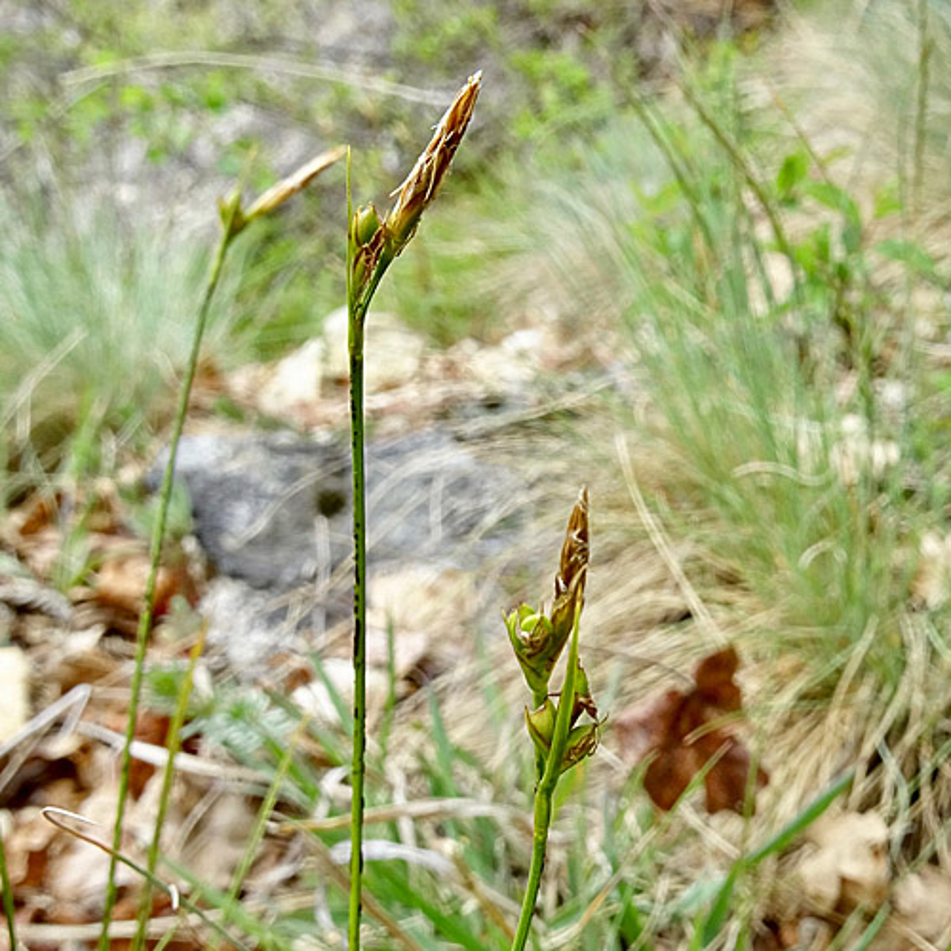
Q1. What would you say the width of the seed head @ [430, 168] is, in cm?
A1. Approx. 0.3cm.

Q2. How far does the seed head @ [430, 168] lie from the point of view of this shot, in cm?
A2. Approx. 14.2cm.

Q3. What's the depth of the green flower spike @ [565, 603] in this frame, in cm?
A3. Approx. 14.5cm.

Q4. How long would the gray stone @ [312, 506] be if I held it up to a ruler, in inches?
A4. Approx. 4.6in.

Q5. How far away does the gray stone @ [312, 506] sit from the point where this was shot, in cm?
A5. Approx. 49.9cm.

